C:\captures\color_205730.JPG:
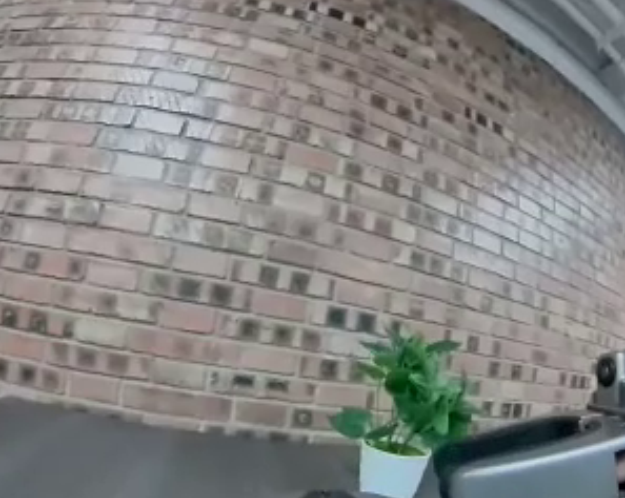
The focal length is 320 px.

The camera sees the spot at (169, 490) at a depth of thirty-two centimetres.
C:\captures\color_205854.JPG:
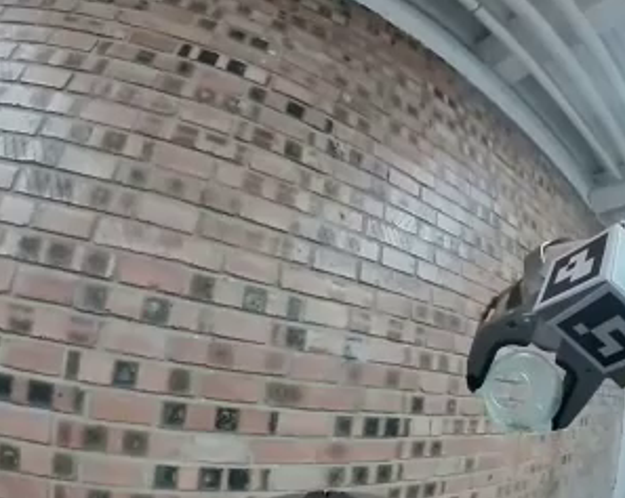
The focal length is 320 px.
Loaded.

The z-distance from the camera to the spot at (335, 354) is sixty-six centimetres.
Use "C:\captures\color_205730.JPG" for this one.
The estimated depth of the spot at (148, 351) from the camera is fifty-eight centimetres.
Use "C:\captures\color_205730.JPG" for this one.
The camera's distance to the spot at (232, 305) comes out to sixty-five centimetres.
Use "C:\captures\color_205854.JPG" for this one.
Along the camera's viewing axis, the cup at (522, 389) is twenty-four centimetres out.
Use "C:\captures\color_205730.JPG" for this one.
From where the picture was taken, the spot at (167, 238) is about sixty-five centimetres away.
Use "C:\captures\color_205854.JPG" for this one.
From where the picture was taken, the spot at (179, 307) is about fifty-five centimetres away.
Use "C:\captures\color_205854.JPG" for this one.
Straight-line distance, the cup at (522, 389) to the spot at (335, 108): eighty-one centimetres.
